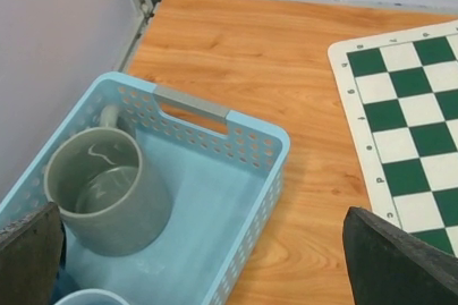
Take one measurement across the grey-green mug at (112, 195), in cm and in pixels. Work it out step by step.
Actual size ≈ 12.4 cm
Opposite edges: (72, 136), (146, 246)
Apparent size = √((146 - 72)² + (246 - 136)²) = 133 px
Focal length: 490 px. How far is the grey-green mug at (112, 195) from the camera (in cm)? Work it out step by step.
Distance from the camera = focal length · actual size / apparent size = 490 · 12.4 / 133 = 45.7 cm
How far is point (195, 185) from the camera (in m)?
0.50
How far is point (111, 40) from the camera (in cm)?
64.7
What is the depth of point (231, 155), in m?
0.48
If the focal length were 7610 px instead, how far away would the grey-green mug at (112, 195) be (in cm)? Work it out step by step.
Distance from the camera = focal length · actual size / apparent size = 7610 · 12.4 / 133 = 709.5 cm
